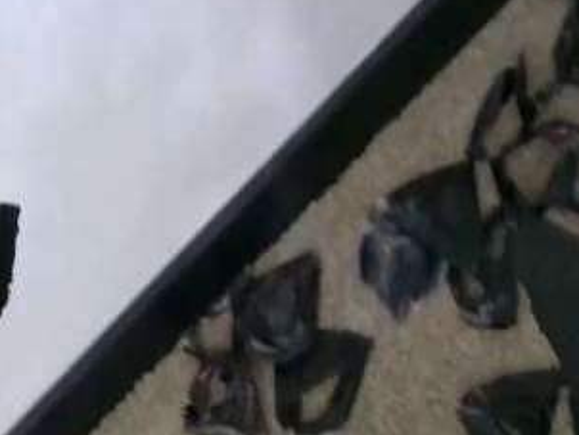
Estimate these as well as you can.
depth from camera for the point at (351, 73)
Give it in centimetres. Approximately 43.6 centimetres.
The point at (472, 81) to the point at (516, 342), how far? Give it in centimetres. roughly 15.0 centimetres
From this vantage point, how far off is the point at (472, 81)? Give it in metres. 0.456 metres, roughly.
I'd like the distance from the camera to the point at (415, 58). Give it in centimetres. Somewhere near 45.0 centimetres.
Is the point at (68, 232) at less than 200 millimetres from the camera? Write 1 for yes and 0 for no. 0
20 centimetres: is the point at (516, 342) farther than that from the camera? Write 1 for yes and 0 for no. 1
